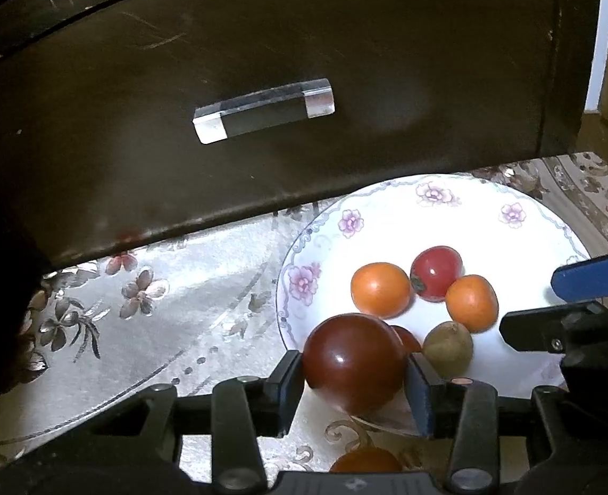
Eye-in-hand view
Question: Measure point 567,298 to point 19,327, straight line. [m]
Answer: ~0.393 meters

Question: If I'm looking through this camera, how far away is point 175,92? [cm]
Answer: ~23.6 centimeters

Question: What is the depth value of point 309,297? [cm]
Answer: ~22.7 centimeters

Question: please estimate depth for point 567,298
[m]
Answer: ~0.153 meters

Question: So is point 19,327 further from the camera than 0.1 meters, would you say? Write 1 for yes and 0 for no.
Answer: 1

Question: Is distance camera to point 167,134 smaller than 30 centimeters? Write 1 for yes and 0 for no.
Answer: 1

